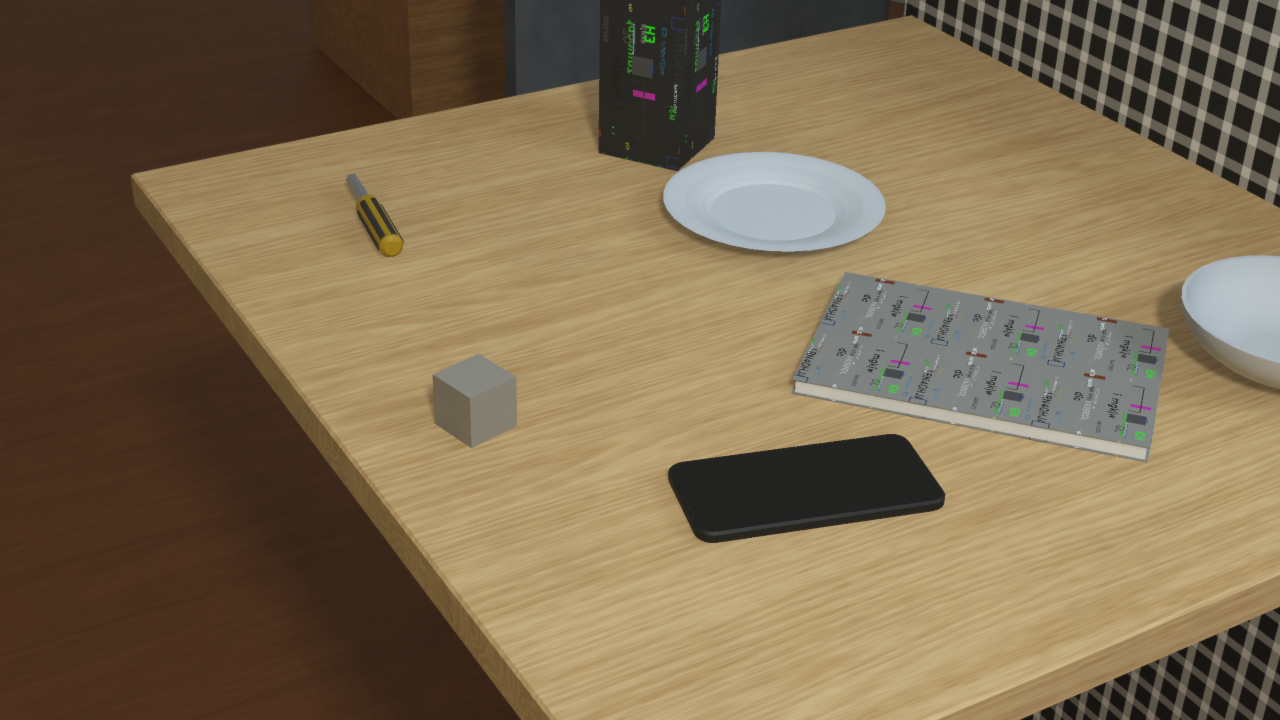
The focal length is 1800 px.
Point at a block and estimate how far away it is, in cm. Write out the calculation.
Position in the image: (475, 400)
Edges: (434, 418), (516, 382)
Size in pixels = √((516 − 434)² + (418 − 382)²) = 90 px
True size ≈ 5.7 cm
Depth = focal length × true size ÷ size in pixels = 1800 × 5.7 ÷ 90 = 114.0 cm
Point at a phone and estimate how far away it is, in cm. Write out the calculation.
Position in the image: (804, 487)
Edges: (680, 504), (929, 470)
Size in pixels = √((929 − 680)² + (504 − 470)²) = 251 px
True size ≈ 15.2 cm
Depth = focal length × true size ÷ size in pixels = 1800 × 15.2 ÷ 251 = 109.0 cm
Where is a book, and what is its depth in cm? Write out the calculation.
Position in the image: (988, 365)
Edges: (817, 330), (1158, 395)
Size in pixels = √((1158 − 817)² + (395 − 330)²) = 347 px
True size ≈ 22.2 cm
Depth = focal length × true size ÷ size in pixels = 1800 × 22.2 ÷ 347 = 115.2 cm
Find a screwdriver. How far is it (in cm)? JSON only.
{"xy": [375, 219], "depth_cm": 130.4}
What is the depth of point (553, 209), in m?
1.364
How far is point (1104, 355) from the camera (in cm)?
117.8
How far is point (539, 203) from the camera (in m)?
1.372
